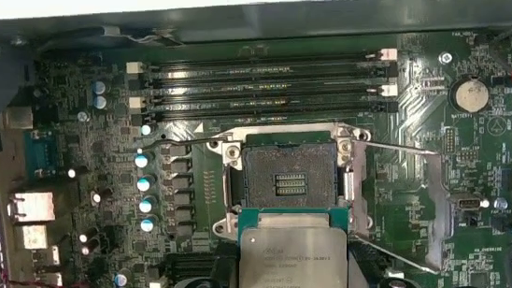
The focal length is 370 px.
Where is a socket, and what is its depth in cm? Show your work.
Position in the image: (291, 180)
Endpoints: (244, 174), (336, 174)
Apparent span = 336 − 244 = 92 px
Actual span ≈ 5.8 cm
Distance = focal length × actual span / apparent span = 370 × 5.8 / 92 = 23.3 cm
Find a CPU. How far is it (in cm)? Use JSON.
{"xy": [292, 273], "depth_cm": 14.7}
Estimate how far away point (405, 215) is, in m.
0.24
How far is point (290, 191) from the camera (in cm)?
23.6
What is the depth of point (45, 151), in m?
0.23
